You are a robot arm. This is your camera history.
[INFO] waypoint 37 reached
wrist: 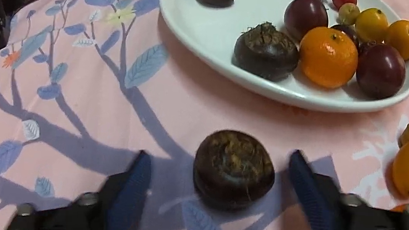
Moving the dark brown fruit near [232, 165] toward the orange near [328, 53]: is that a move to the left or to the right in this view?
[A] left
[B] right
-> [B] right
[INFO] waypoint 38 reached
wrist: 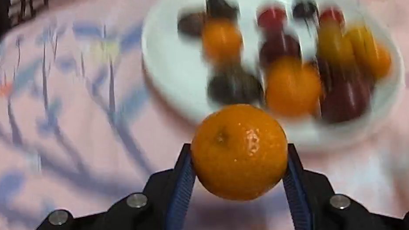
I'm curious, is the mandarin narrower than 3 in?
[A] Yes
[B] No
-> [A] Yes
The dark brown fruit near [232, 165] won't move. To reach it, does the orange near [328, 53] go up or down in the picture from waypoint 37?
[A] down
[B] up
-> [A] down
